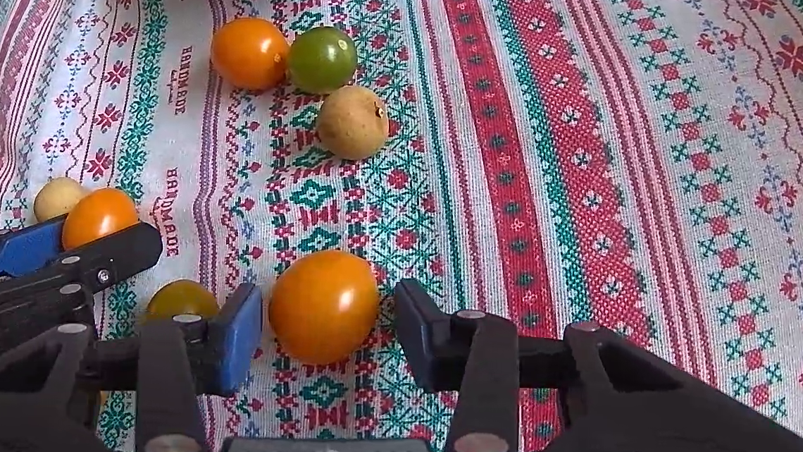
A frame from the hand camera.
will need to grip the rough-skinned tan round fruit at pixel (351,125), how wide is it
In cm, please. 2.5
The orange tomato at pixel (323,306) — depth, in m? 0.147
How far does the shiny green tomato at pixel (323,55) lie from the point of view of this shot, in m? 0.194
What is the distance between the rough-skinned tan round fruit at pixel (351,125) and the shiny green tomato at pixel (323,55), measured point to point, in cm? 3.6
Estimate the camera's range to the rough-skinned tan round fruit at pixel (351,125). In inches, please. 6.9
